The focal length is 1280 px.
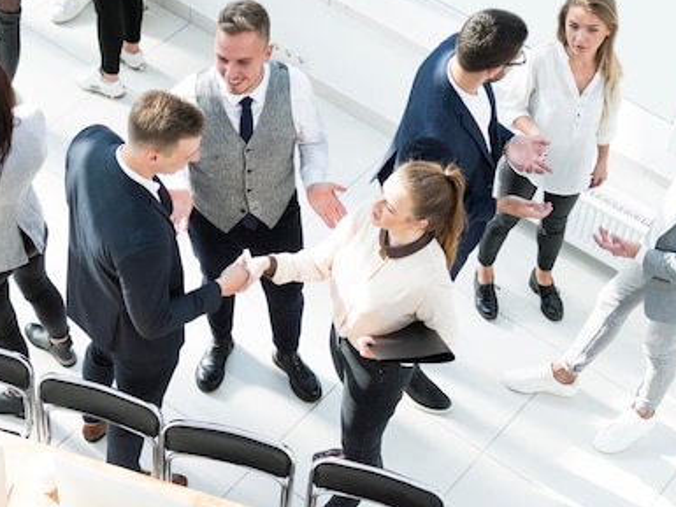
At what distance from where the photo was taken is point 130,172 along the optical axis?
12.4 ft

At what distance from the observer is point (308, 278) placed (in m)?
4.33

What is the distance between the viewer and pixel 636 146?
555 centimetres

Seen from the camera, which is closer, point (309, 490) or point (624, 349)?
point (309, 490)

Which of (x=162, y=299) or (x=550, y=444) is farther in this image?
(x=550, y=444)

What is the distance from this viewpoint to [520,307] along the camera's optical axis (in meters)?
5.79

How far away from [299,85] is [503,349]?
1833mm

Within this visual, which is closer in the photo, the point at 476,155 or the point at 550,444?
the point at 476,155

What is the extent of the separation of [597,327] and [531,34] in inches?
59.3

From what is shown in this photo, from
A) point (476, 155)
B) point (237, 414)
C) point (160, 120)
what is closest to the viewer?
point (160, 120)

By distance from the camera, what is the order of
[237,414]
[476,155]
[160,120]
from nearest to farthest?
1. [160,120]
2. [476,155]
3. [237,414]

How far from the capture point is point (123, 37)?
6342mm

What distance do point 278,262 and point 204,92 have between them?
2.04ft

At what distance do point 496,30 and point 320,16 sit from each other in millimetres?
2232

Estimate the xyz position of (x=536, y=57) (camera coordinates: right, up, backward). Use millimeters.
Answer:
(731, 726, -4803)

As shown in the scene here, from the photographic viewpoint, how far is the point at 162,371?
4.42 meters

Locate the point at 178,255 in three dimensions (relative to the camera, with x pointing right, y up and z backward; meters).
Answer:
(-0.51, -0.01, -4.05)

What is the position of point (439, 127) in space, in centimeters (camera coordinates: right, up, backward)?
(34, 42, -429)

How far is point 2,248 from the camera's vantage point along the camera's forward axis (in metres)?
4.48

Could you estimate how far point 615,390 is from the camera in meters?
5.50

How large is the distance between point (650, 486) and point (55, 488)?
8.05 ft

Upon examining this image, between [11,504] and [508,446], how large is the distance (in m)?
2.16

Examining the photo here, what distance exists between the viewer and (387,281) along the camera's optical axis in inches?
159
